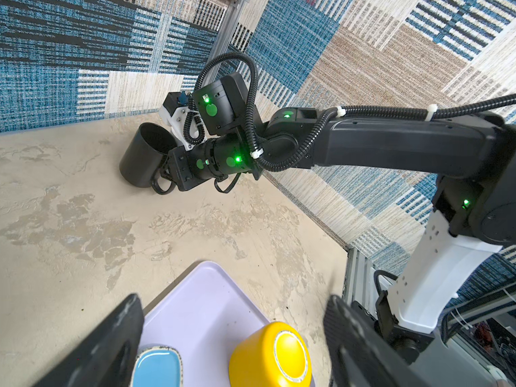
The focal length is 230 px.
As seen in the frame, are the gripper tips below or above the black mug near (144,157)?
Below.
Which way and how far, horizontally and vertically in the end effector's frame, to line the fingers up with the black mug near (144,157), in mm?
168 millimetres left, then 65 millimetres down.
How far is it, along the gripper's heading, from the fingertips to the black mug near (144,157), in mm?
Approximately 321 millimetres.
